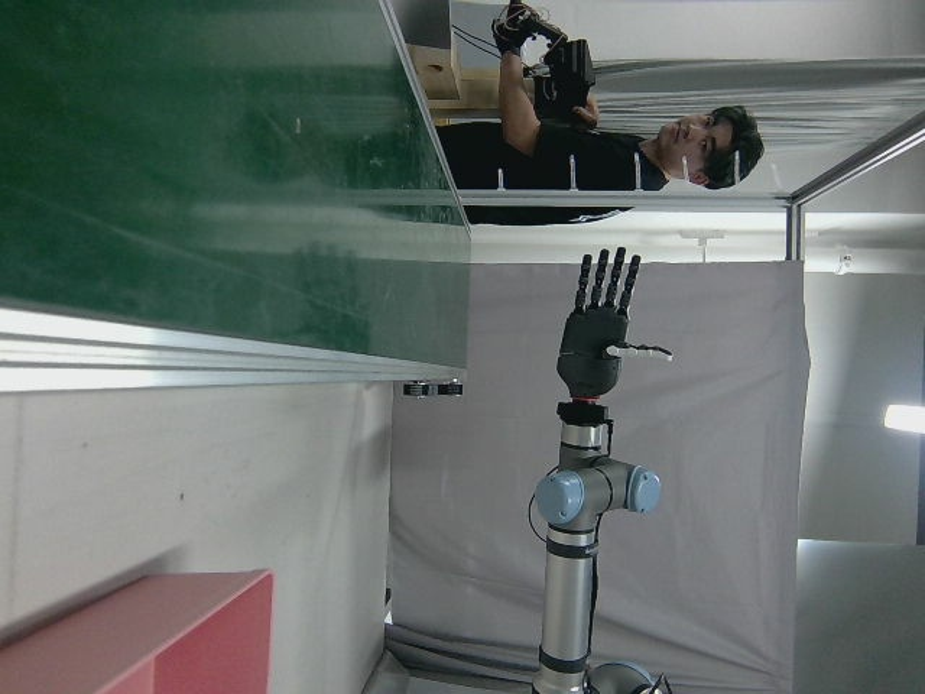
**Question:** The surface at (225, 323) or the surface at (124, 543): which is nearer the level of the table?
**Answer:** surface at (124, 543)

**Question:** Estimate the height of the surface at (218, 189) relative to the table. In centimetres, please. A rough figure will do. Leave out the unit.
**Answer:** 21

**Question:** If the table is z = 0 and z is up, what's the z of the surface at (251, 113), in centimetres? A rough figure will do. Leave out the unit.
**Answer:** 21

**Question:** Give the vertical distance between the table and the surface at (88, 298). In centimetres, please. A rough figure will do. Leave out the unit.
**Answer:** 21

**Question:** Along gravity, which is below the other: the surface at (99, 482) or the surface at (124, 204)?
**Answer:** surface at (99, 482)

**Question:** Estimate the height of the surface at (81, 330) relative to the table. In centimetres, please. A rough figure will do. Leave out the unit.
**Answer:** 21

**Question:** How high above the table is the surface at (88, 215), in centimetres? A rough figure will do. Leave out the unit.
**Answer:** 21

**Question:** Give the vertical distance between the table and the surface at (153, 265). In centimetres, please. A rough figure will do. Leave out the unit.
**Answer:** 21

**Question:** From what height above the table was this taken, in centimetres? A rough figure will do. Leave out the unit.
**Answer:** 31

